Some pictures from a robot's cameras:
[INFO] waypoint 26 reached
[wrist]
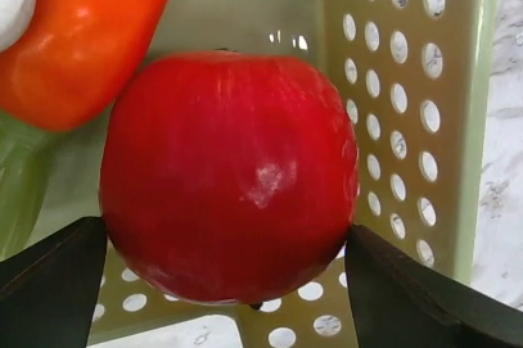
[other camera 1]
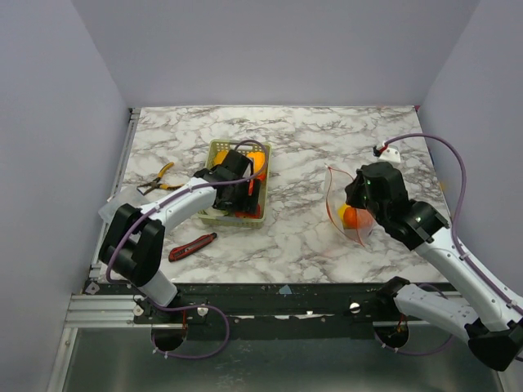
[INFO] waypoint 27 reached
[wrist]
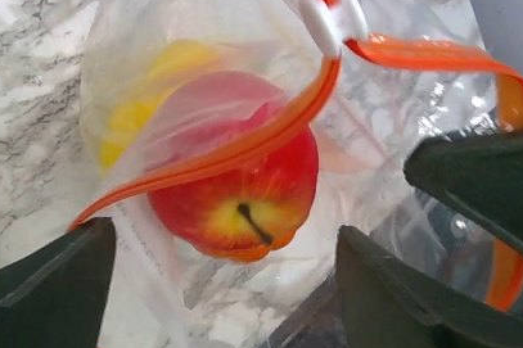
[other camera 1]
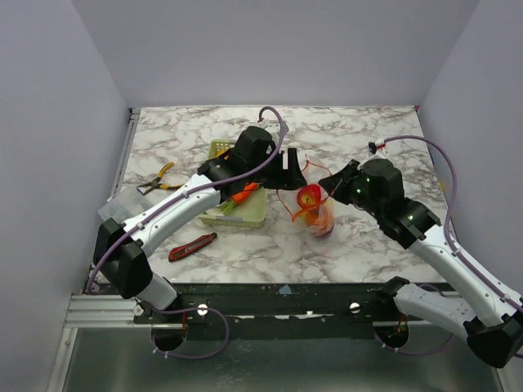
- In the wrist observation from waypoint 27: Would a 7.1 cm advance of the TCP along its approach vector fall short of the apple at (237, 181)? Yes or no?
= No.
